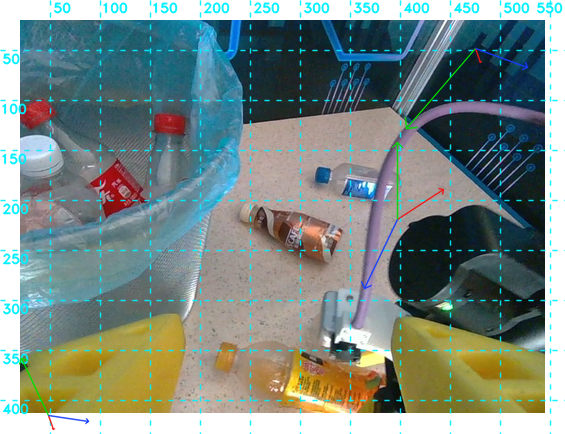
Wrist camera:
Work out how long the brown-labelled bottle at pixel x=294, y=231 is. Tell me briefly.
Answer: It's 16.0 cm long.
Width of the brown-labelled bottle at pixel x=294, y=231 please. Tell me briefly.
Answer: About 5.2 cm.
